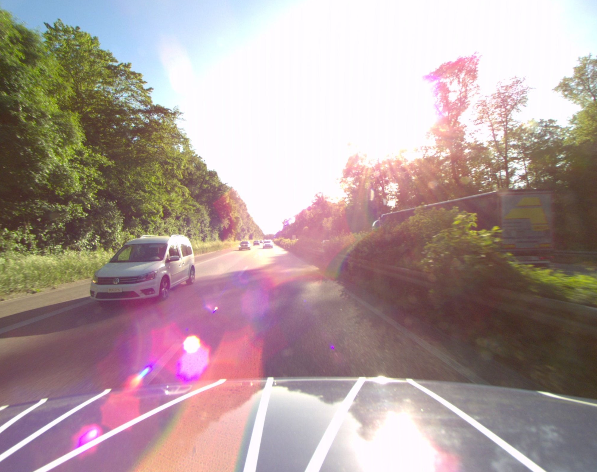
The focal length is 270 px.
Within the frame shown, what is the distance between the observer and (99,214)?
1726 cm

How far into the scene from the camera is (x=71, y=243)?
1446 cm

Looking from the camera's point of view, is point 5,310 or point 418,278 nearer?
point 418,278

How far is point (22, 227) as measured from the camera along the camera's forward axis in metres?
14.5

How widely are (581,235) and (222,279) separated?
1498cm

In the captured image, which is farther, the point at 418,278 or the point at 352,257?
the point at 352,257

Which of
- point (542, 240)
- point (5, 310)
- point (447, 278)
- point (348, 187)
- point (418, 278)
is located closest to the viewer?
point (447, 278)

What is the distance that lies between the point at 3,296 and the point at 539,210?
19637mm

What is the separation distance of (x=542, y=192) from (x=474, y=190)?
24.3 m

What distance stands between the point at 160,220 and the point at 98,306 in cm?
2423

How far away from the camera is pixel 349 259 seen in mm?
12313

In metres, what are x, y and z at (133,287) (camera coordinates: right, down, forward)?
(-4.05, 1.24, 6.15)

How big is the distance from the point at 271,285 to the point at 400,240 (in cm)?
464

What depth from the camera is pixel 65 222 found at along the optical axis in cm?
1414

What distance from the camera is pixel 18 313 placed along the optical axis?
611cm

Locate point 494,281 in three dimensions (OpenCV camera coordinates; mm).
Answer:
(2679, 632, 4078)

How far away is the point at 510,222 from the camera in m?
13.5

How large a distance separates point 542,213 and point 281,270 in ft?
37.3

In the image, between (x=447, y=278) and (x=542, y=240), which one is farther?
(x=542, y=240)

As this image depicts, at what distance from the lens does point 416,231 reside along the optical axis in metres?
9.34

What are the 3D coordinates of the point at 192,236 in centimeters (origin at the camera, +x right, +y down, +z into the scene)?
(-1648, 7, 4011)

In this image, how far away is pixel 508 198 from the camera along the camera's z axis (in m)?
13.6

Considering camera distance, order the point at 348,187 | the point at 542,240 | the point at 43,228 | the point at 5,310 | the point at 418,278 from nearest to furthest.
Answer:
the point at 418,278 < the point at 5,310 < the point at 542,240 < the point at 43,228 < the point at 348,187
